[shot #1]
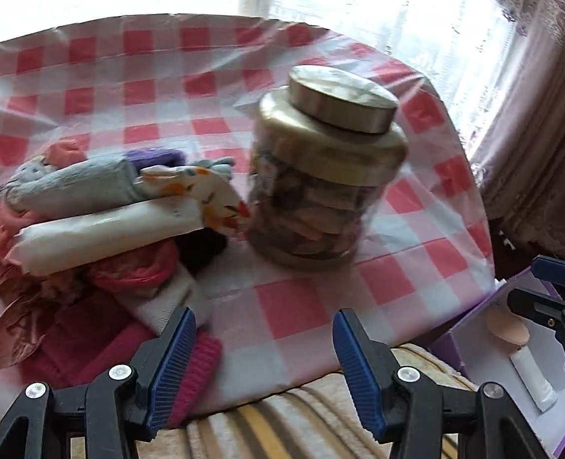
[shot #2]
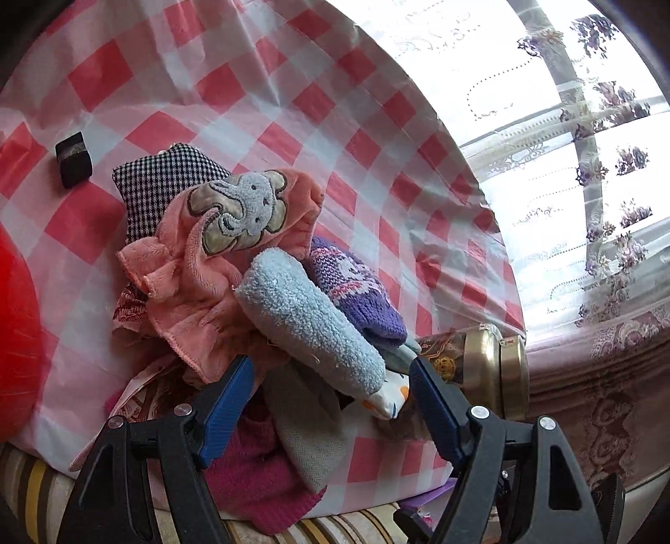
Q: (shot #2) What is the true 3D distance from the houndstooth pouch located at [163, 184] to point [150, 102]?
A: Approximately 15.1 centimetres
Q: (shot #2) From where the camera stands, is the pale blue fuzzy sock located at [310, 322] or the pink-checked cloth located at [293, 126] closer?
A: The pale blue fuzzy sock
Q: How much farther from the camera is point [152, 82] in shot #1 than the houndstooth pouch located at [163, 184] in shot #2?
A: 35.0 centimetres
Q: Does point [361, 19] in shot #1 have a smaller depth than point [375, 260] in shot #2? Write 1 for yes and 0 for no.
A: 0
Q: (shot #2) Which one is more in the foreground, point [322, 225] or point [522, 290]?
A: Point [322, 225]
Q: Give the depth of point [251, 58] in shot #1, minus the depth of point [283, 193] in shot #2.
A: 37.4 centimetres
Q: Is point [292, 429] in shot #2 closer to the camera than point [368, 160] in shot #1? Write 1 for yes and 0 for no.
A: 1
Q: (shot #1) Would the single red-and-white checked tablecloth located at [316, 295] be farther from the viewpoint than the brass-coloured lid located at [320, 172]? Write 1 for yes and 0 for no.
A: 1
